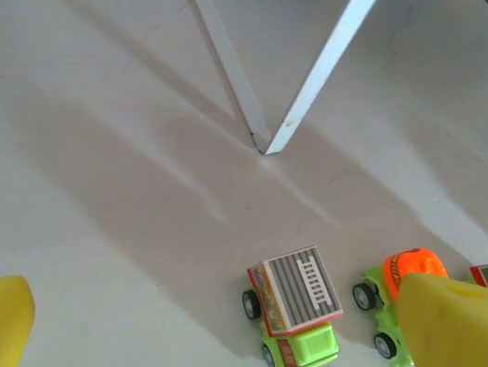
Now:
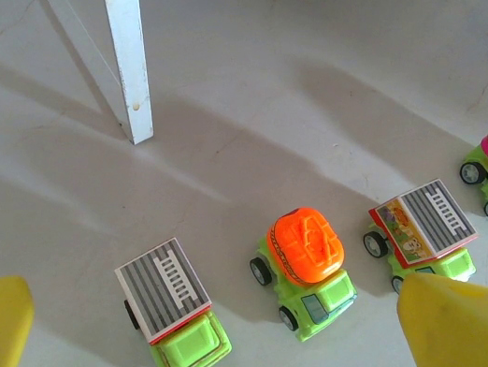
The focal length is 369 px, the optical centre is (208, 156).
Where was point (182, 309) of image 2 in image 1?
[318, 310]
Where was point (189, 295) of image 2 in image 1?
[325, 300]
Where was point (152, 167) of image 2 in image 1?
[275, 178]
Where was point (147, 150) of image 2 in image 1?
[270, 162]
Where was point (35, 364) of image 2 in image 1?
[158, 327]
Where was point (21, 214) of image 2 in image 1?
[159, 192]
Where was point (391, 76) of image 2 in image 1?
out of view
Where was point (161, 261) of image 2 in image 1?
[303, 264]
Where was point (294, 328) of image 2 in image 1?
[390, 355]
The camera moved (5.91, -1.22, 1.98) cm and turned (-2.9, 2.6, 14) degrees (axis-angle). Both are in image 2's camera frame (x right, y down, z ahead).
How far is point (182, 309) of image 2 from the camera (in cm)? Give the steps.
In image 1: (318, 310)
Lens distortion: small
Corrected for the turn = (318, 310) rotated by (2.9, -2.6, -14) degrees = (329, 259)
Shift in x = 329 - 182 = 147 px
Pixels from centre = 329 - 208 = 121 px
Depth = (focal length · move right - pixels from centre · move ahead) / shift = (369 · 5.91 - 121 · 1.98) / 147 = (2180.79 - 239.58) / 147 = 1941.21 / 147 = 13.2 cm
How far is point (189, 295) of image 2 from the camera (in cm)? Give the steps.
In image 1: (325, 300)
Lens distortion: small
Corrected for the turn = (325, 300) rotated by (2.9, -2.6, -14) degrees = (333, 248)
Shift in x = 333 - 189 = 144 px
Pixels from centre = 333 - 208 = 125 px
Depth = (focal length · move right - pixels from centre · move ahead) / shift = (369 · 5.91 - 125 · 1.98) / 144 = (2180.79 - 247.5) / 144 = 1933.29 / 144 = 13.4 cm
